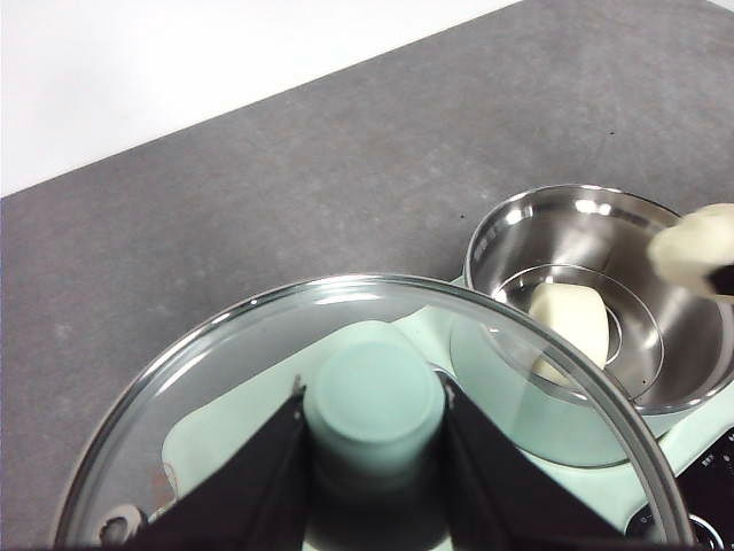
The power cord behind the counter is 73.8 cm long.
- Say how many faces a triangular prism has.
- A triangular prism has five faces.
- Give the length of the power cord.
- 73.8 cm
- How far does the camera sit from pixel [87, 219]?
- about 0.518 metres
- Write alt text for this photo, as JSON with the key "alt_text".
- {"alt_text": "A clear lid with a mint green knob in the foreground, with a metal-lined pot holding a pale bun-like item behind it on a grey surface."}
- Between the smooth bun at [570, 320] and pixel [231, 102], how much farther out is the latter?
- about 0.314 metres
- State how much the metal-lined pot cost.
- Can't tell from the photo.
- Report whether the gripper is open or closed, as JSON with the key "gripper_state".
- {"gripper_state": "closed"}
